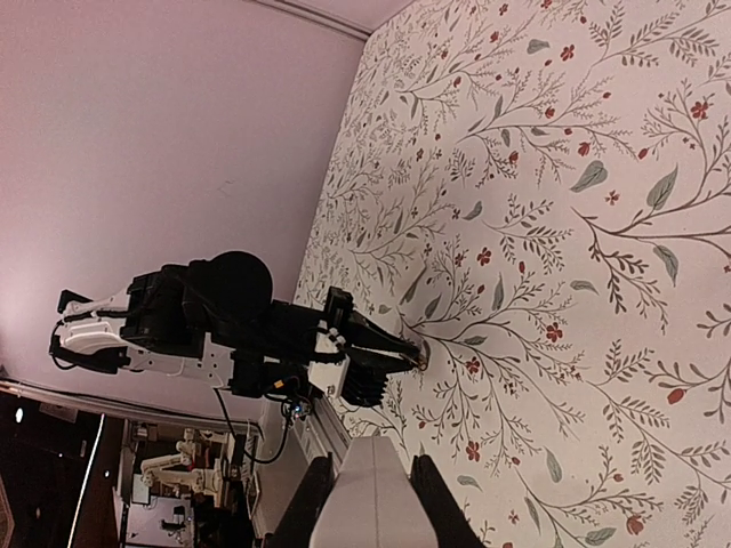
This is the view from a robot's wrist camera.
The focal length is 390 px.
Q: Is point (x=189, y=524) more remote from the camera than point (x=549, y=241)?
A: Yes.
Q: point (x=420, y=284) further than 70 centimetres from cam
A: No.
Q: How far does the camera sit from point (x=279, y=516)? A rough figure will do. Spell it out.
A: Seventy centimetres.
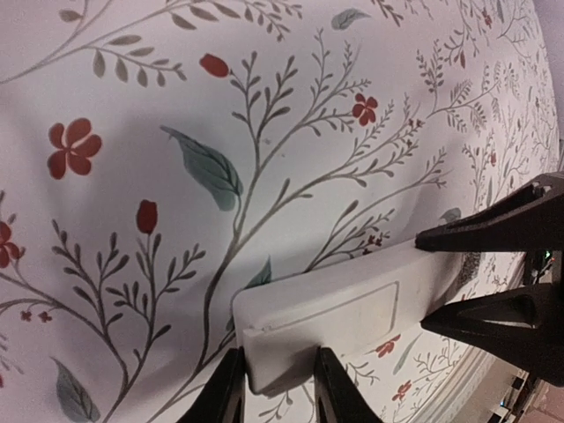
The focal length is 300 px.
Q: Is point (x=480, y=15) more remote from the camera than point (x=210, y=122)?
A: Yes.
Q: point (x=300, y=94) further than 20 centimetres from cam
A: No.
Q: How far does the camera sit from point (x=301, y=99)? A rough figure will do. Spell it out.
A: Ten centimetres.
